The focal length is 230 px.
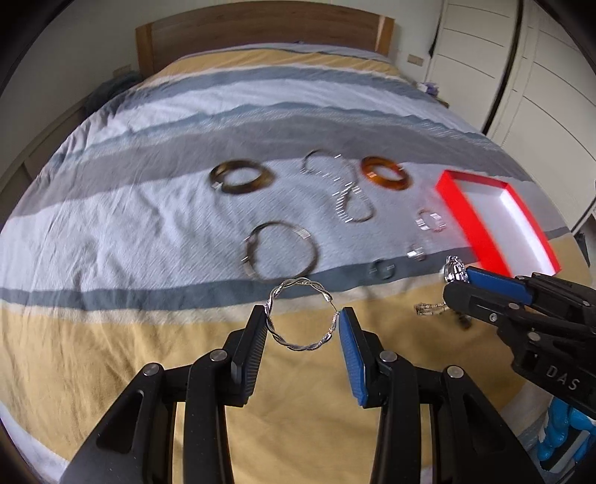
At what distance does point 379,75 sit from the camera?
94.1 cm

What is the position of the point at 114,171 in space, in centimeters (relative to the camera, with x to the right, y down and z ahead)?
(-34.4, -14.9, 29.2)

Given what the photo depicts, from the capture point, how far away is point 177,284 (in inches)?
7.38

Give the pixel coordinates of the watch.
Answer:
(455,268)

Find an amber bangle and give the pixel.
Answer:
(385, 172)

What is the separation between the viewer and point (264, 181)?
275 millimetres

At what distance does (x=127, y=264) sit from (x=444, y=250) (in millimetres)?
358

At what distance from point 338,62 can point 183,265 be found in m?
1.355

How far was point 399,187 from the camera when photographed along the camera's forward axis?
0.972ft

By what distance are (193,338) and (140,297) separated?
71 millimetres

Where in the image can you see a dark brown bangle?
[242, 177]

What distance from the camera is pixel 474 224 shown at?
9.13 inches

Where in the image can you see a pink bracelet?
(430, 220)

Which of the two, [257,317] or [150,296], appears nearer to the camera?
[257,317]

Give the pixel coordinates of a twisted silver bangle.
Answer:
(272, 298)

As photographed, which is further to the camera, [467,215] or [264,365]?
[467,215]

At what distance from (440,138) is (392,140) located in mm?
192

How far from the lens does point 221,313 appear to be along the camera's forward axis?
6.96 inches

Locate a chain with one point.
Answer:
[346, 185]

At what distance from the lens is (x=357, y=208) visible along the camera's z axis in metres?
0.259

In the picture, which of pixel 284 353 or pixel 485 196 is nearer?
pixel 284 353

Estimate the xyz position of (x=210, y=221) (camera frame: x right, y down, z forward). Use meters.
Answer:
(-0.100, -0.035, 0.232)

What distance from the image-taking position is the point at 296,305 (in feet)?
0.614
